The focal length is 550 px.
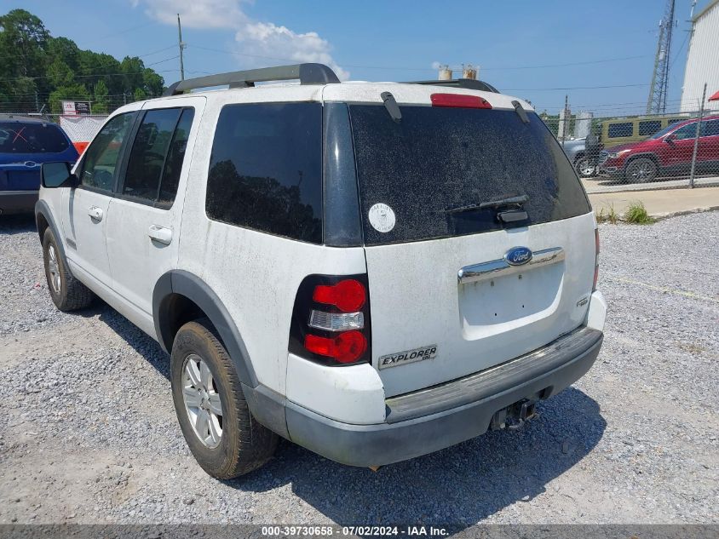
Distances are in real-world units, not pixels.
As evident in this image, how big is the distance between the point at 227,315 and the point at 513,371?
4.53 ft

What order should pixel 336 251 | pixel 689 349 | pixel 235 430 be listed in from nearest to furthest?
pixel 336 251
pixel 235 430
pixel 689 349

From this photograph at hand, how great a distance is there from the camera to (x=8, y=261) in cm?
722

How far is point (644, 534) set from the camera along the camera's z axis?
103 inches

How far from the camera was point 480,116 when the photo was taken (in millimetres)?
2758

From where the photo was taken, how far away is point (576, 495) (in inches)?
114

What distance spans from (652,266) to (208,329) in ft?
20.8

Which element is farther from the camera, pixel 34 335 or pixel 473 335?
pixel 34 335

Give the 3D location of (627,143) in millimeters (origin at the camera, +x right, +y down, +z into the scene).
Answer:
(8107, -3816, 16662)

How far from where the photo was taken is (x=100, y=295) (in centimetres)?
427

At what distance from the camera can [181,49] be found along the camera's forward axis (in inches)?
1930

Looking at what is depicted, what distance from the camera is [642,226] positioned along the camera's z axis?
980 centimetres

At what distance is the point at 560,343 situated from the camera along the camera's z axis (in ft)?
9.70

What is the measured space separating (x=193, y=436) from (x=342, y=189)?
1.73m

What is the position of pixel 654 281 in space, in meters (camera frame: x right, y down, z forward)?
(3.50, 0.14, 6.54)

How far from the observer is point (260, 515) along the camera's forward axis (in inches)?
107

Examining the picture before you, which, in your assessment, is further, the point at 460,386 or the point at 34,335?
the point at 34,335

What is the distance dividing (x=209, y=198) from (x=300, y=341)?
1005mm

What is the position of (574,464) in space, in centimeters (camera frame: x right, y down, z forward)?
(124, 112, 317)

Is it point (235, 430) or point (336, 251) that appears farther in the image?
point (235, 430)

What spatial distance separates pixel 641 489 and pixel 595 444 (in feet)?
1.41

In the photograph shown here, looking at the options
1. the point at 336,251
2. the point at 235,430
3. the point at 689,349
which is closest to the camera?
the point at 336,251

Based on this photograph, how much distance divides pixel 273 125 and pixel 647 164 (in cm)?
1506
